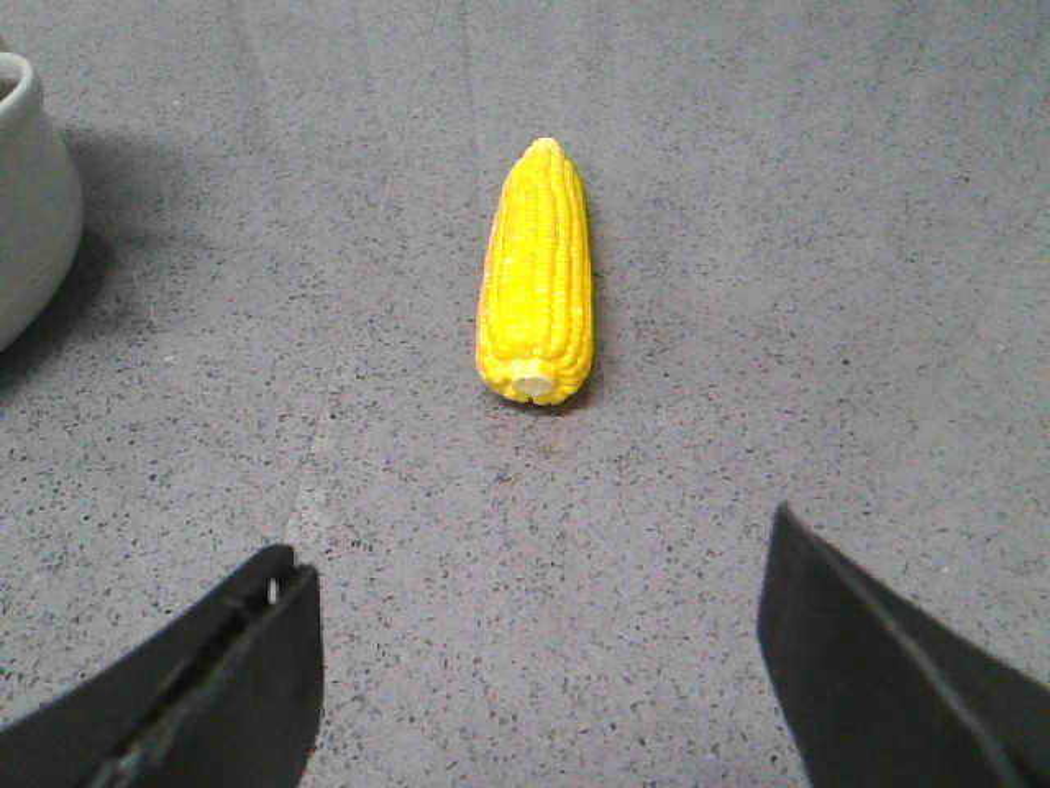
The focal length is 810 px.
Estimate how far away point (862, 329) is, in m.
0.39
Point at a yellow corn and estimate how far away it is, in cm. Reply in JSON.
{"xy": [534, 352], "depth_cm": 33.3}
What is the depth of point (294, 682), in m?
0.10
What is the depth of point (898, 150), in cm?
49.1
